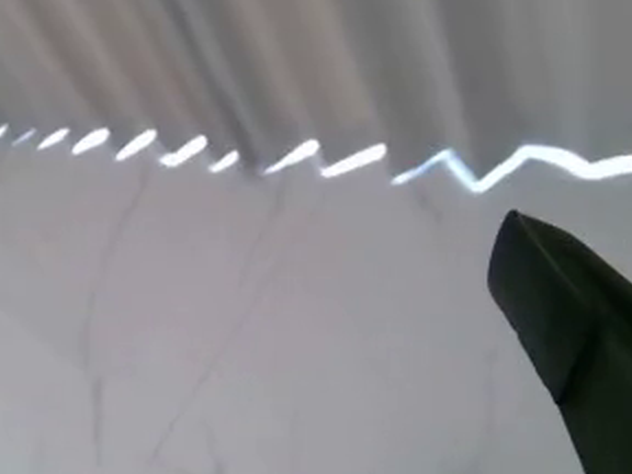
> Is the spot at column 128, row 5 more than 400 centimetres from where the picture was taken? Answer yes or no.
No.
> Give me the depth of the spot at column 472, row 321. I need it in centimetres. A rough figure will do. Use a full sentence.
The camera is separated from the spot at column 472, row 321 by 128 centimetres.
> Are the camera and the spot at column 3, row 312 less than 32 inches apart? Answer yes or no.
No.
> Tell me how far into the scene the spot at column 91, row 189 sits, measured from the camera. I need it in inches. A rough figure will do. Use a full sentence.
Measured from the camera, the spot at column 91, row 189 is 77 inches away.
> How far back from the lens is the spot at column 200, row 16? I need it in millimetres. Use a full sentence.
The camera is separated from the spot at column 200, row 16 by 1449 millimetres.
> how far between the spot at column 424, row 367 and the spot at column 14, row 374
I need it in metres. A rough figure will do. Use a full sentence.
The segment joining the spot at column 424, row 367 and the spot at column 14, row 374 has a length of 0.93 metres.
